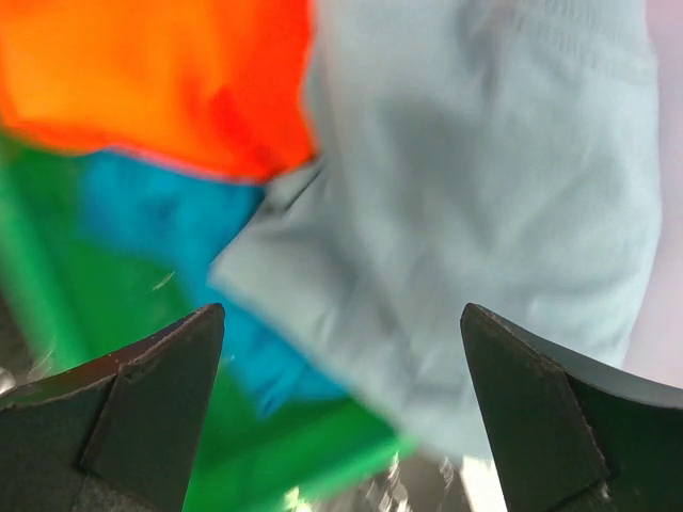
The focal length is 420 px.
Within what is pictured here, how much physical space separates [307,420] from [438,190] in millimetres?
164

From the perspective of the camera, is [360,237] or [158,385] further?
[360,237]

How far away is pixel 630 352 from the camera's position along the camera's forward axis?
0.682 feet

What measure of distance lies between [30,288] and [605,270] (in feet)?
0.818

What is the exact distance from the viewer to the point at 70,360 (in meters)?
0.183

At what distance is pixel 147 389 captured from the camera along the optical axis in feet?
0.309

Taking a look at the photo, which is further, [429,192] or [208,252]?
[208,252]

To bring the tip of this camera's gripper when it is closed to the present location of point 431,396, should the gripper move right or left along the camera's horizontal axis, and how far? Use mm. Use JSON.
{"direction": "right", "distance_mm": 41}

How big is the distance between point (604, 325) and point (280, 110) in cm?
17.3

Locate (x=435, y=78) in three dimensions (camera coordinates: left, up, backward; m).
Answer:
(-0.037, 0.074, -0.169)

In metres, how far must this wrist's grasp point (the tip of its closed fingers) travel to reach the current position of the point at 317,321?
0.063

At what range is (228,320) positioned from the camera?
0.218 metres

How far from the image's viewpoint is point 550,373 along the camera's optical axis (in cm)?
8.8

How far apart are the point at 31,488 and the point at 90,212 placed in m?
0.183

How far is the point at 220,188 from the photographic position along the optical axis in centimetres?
19.9

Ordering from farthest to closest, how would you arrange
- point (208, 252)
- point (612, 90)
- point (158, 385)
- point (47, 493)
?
point (208, 252)
point (612, 90)
point (158, 385)
point (47, 493)

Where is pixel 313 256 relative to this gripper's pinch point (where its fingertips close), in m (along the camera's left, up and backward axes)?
(0.015, 0.021, -0.061)

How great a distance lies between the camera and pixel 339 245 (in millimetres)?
215

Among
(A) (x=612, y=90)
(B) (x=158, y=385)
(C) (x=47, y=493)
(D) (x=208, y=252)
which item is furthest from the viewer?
(D) (x=208, y=252)

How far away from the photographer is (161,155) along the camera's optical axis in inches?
7.35

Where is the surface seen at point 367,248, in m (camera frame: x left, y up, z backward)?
(-0.009, 0.005, -0.181)

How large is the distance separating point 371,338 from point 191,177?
11.4 cm

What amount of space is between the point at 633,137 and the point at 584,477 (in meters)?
0.150

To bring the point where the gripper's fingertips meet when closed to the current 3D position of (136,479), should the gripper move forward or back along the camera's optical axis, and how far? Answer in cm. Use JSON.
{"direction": "back", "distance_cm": 6.0}

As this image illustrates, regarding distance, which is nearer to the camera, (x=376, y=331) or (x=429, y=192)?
(x=429, y=192)

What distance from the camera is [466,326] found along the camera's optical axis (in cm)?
14.7

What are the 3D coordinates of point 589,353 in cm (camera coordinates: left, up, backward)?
(-10.9, -4.2, -18.6)
